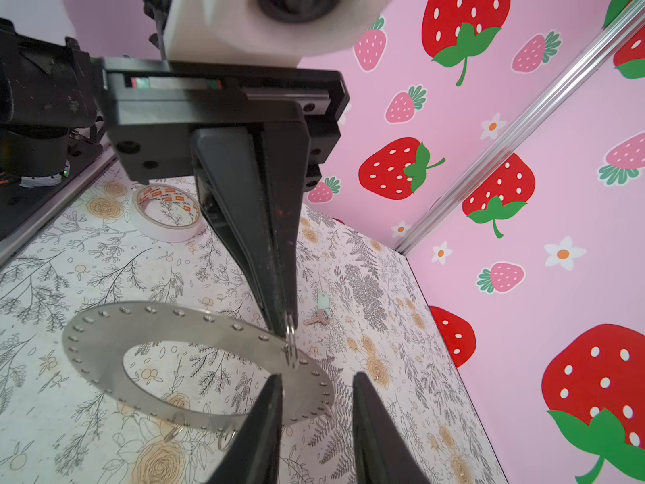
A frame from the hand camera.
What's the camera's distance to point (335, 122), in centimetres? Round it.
14 centimetres
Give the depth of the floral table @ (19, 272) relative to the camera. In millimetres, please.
253 millimetres
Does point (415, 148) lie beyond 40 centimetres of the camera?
Yes
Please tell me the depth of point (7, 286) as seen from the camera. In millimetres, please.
242 millimetres
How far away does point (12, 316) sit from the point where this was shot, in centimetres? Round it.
23 centimetres
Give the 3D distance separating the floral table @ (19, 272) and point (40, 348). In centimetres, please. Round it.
8 centimetres
